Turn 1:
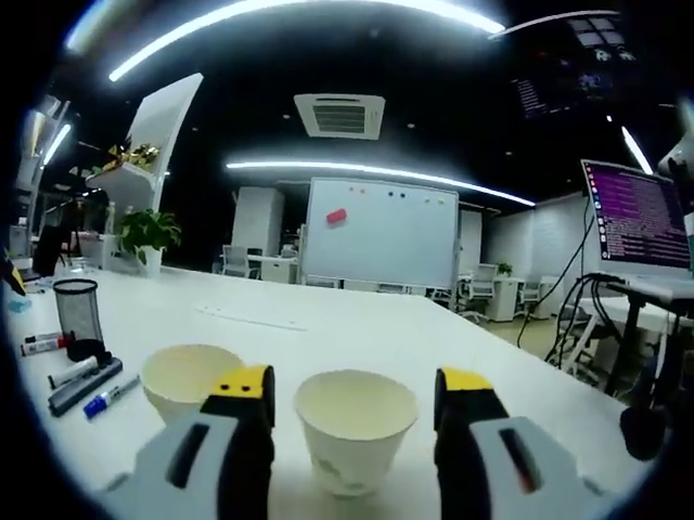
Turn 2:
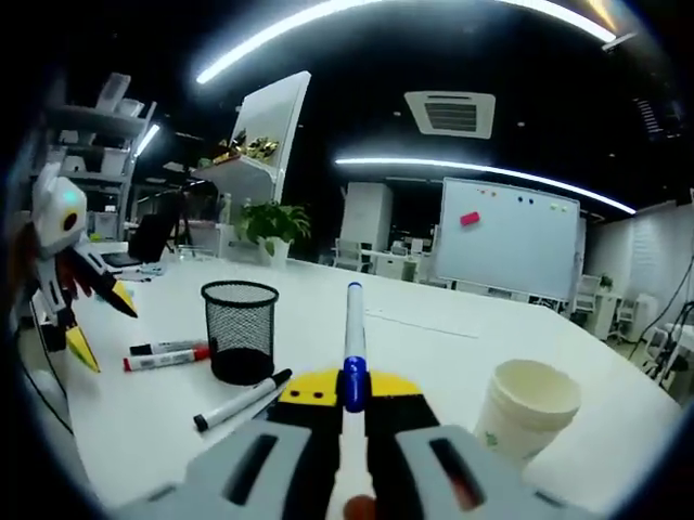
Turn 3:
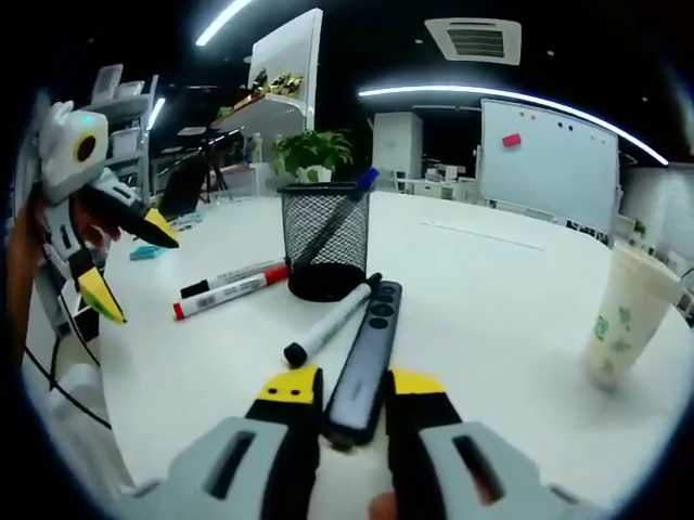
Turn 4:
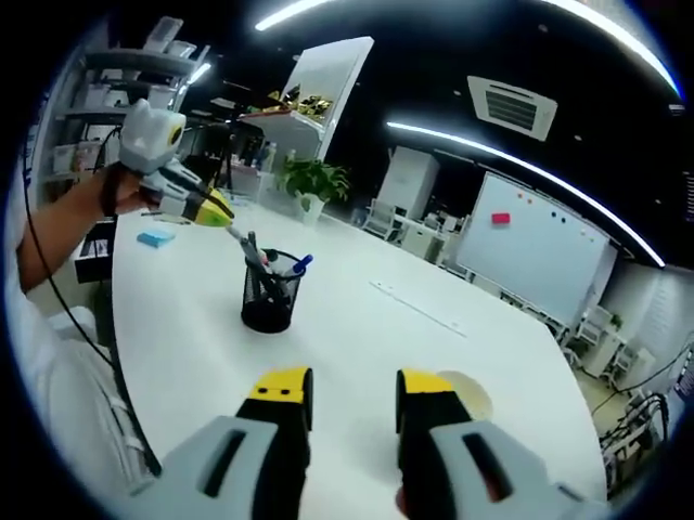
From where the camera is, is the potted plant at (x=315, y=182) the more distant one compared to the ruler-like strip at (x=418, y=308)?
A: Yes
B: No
A
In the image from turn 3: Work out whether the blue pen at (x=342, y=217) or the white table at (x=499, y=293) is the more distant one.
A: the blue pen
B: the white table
B
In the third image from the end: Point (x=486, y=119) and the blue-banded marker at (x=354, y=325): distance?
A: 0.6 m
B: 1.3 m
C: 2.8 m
C
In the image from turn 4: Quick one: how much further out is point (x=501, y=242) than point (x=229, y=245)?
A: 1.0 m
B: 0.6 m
B
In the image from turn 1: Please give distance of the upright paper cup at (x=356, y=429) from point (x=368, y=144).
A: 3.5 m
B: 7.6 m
A
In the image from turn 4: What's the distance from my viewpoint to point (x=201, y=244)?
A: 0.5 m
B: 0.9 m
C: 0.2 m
A
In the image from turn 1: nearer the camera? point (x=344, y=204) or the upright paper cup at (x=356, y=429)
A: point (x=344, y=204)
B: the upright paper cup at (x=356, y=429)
B
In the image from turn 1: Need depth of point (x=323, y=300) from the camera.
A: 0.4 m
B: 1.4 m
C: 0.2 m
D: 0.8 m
D
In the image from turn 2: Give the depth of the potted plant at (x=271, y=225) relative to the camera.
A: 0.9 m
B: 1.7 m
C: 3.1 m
A
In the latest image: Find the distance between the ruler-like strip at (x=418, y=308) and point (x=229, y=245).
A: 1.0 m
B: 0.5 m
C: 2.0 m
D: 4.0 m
B
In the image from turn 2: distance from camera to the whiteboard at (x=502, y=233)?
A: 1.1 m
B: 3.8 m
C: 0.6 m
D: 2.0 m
A
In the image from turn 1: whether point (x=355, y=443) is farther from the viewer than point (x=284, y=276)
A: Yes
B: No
B
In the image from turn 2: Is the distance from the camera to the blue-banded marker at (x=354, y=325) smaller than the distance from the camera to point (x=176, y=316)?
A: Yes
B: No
A
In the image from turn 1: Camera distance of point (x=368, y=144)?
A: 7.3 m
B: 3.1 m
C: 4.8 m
B
